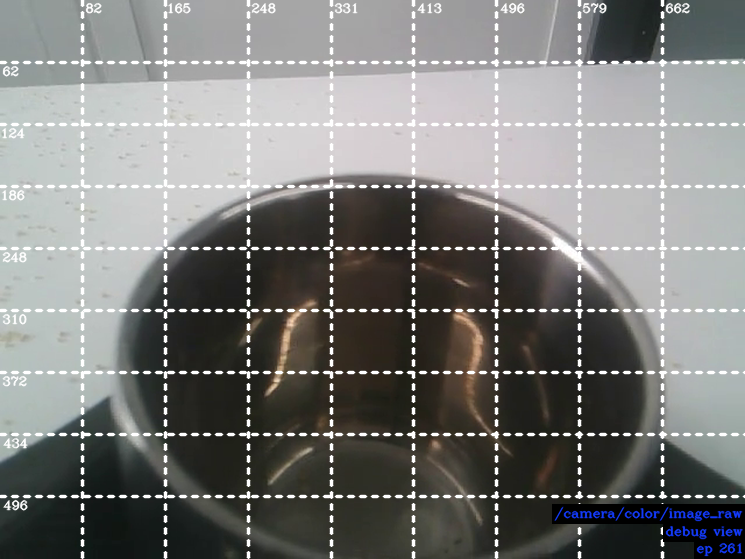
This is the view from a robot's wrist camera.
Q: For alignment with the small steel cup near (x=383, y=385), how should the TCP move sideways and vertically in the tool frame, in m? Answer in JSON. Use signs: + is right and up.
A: {"right_m": 0.003, "up_m": 0.014}
